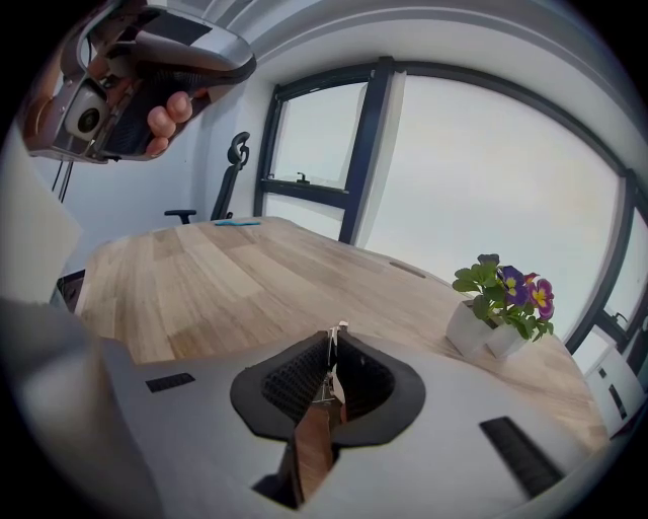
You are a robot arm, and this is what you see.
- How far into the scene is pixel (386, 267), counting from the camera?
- about 42.9 centimeters
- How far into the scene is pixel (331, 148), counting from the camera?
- about 83.2 centimeters
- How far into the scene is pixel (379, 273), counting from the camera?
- about 38.2 centimeters
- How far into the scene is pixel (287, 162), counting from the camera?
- about 105.1 centimeters
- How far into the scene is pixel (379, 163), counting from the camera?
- about 74.3 centimeters
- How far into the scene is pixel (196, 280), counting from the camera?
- about 21.1 centimeters
